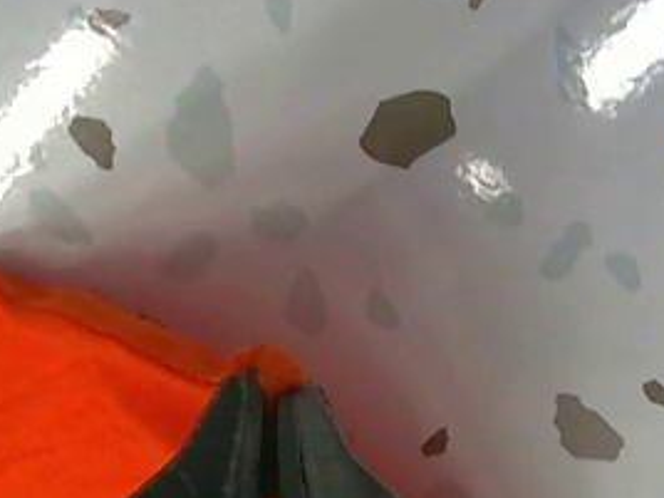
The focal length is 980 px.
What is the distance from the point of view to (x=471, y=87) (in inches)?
7.33

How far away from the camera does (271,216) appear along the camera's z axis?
8.02 inches

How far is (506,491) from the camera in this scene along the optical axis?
22.8 cm

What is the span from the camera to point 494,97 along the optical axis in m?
0.186

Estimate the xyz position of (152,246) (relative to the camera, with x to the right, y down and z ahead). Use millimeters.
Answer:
(-39, 0, 211)

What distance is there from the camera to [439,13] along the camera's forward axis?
18.1cm

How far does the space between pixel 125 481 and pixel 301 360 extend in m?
0.056

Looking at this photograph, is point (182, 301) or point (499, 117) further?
point (182, 301)

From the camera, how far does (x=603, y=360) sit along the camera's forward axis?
0.209 meters

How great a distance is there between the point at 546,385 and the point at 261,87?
0.088 meters

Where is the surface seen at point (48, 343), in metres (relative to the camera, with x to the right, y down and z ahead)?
(-0.064, 0.021, 0.217)

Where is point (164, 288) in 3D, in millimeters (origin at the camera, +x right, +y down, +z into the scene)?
(-37, 9, 215)

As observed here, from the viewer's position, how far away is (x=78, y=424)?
0.748 feet

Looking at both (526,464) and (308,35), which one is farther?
(526,464)

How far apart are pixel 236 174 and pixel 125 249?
0.032 meters

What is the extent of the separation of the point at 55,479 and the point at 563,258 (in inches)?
5.24

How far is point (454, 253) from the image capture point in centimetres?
20.2

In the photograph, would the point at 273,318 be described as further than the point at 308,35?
Yes

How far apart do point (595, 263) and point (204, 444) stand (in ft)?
0.370

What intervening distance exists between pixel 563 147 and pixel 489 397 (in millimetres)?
60

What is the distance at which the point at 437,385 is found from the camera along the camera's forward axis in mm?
217
